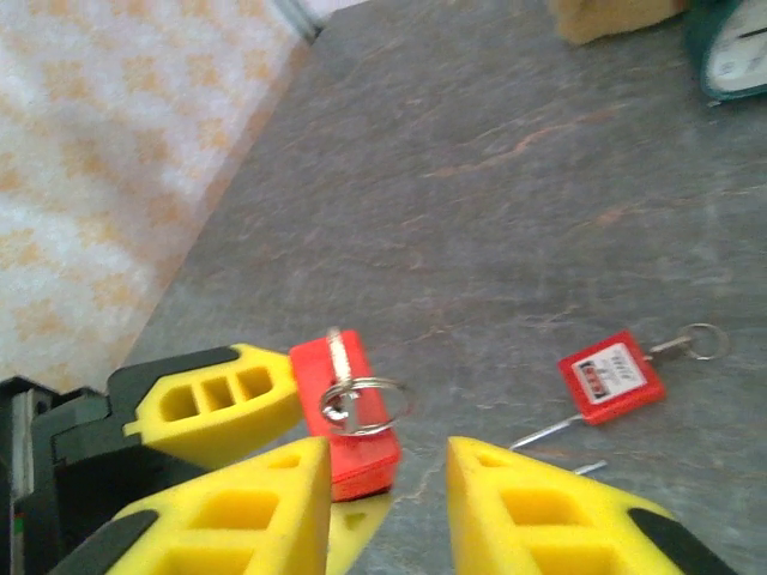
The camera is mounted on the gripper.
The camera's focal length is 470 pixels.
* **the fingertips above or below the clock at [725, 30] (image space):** Below.
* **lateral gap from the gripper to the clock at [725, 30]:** Right by 20.3 cm.
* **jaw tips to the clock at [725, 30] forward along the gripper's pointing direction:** 25.0 cm.
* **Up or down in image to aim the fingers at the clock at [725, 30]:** Up.
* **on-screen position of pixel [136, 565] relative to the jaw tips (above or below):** Below.
